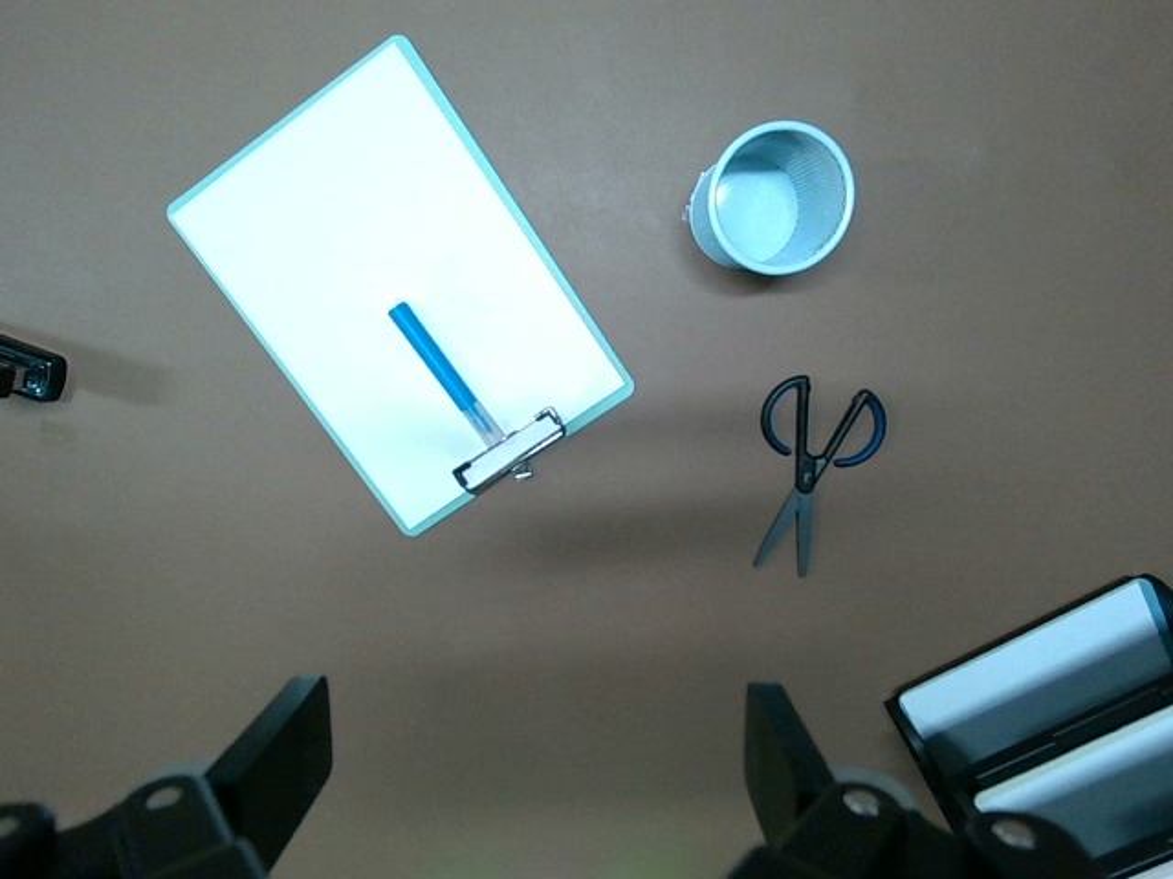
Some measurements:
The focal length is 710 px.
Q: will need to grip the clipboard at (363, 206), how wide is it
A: 222 millimetres.
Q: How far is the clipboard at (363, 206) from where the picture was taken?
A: 525 millimetres.
